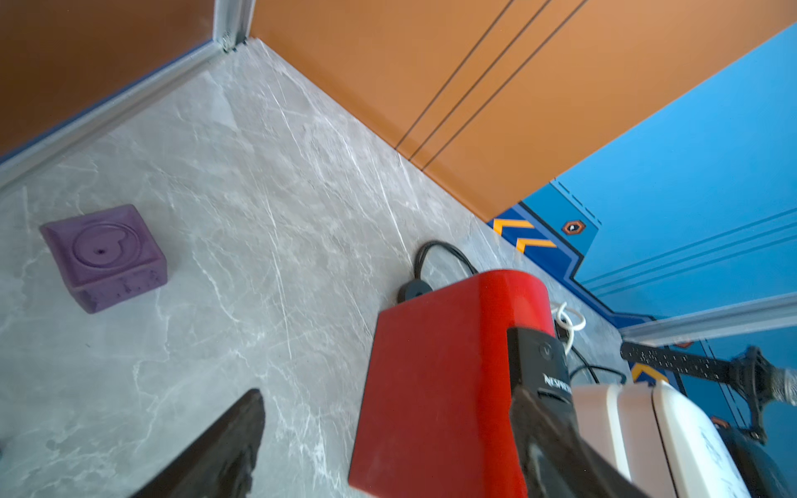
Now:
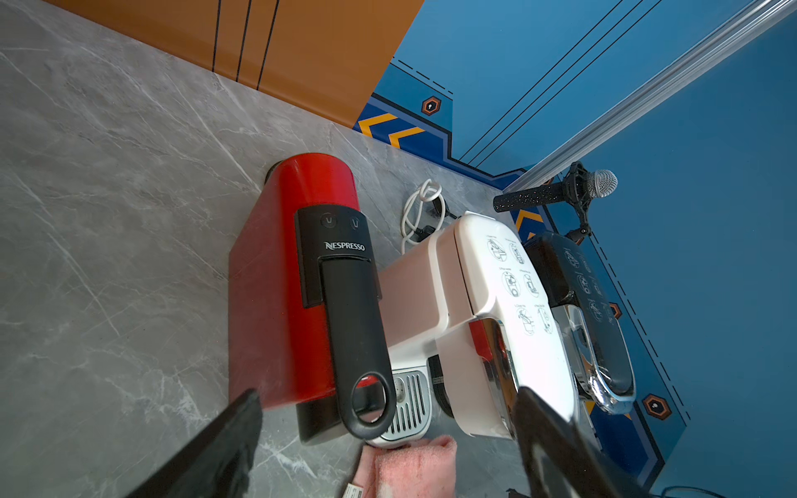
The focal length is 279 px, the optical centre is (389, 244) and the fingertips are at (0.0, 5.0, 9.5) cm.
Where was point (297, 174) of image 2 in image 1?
[507, 289]
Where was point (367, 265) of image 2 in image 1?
[570, 411]
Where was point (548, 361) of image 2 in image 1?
out of view
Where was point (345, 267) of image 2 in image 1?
[556, 407]
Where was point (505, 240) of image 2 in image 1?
[714, 437]
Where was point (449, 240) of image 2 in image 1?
[642, 408]
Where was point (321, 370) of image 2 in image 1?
out of view
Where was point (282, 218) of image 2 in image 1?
[482, 324]
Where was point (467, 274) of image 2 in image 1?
[677, 467]
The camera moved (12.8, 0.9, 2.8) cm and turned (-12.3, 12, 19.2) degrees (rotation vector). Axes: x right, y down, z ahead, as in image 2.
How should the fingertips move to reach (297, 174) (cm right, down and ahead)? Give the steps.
In image 1: (507, 289)
Lens distortion: small
Without the rotation = (507, 289) rotated by (12.3, -12, -19.2) degrees = (442, 199)
Parallax in x = 442 - 297 = 145 px
Pixels from centre = 442 - 389 = 53 px
Depth = (focal length * move right - pixels from centre * move ahead) / parallax = (279 * 12.8 - 53 * 2.8) / 145 = (3571.2 - 148.4) / 145 = 3422.8 / 145 = 23.6 cm
Right of the camera: about -7.8 cm
Down from the camera: about -5.5 cm
Offset = (right, down, depth) - fingertips = (-7.8, -5.5, 23.6) - (0.0, 5.0, 9.5) = (-7.8, -10.5, 14.1) cm
Between the fingers? no
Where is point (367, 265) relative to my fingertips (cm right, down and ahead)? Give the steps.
In image 1: (570, 411)
Lens distortion: small
Without the rotation = (570, 411) rotated by (12.3, -12, -19.2) degrees = (514, 280)
Parallax in x = 514 - 367 = 147 px
Pixels from centre = 514 - 389 = 125 px
Depth = (focal length * move right - pixels from centre * move ahead) / parallax = (279 * 12.8 - 125 * 2.8) / 147 = (3571.2 - 350) / 147 = 3221.2 / 147 = 21.9 cm
Right of the camera: about -1.7 cm
Down from the camera: about 1.5 cm
Offset = (right, down, depth) - fingertips = (-1.7, 1.5, 21.9) - (0.0, 5.0, 9.5) = (-1.7, -3.5, 12.4) cm
Between the fingers? no
